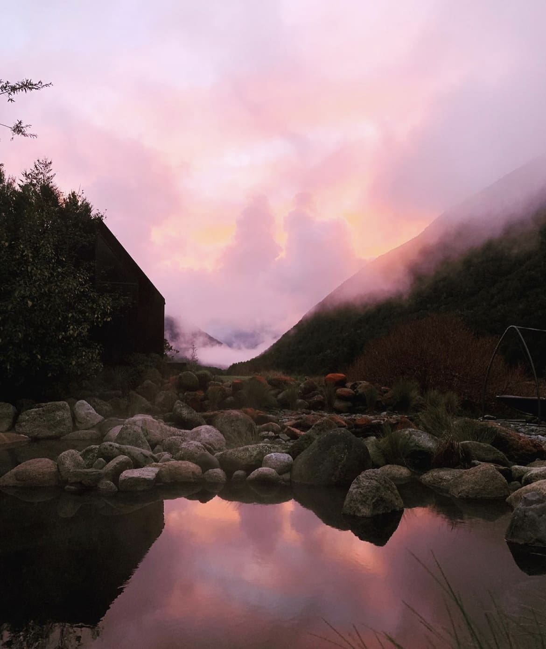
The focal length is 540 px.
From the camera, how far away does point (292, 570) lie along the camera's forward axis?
3920mm

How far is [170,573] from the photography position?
3805 millimetres

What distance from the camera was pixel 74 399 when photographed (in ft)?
38.9

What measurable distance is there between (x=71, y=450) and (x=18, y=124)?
17.6ft

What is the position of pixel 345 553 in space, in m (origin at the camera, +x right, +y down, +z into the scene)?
(0.57, 1.81, 4.30)

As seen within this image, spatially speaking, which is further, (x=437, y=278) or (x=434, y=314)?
(x=437, y=278)

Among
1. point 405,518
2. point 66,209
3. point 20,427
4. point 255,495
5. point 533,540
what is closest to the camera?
point 533,540

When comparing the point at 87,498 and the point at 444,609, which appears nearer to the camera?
the point at 444,609

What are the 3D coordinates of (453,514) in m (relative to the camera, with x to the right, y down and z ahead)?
(1.84, 1.93, 5.54)

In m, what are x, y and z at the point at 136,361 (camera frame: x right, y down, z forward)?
(-3.92, 1.05, 15.56)

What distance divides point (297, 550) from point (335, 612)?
48.2 inches

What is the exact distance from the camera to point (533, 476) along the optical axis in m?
6.46

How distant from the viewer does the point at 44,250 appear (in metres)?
11.2

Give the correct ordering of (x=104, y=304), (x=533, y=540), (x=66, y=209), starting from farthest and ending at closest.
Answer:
(x=66, y=209)
(x=104, y=304)
(x=533, y=540)

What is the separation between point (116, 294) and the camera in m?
15.4

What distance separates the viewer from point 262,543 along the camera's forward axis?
4.58 m

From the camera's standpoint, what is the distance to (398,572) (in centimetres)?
388

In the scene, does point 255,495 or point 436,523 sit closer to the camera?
point 436,523

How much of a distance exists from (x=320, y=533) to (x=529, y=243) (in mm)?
34644

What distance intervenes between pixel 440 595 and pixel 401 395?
9896mm

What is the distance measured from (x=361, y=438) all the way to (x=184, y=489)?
13.7ft

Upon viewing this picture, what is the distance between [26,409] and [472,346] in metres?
10.4

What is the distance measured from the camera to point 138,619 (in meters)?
3.10
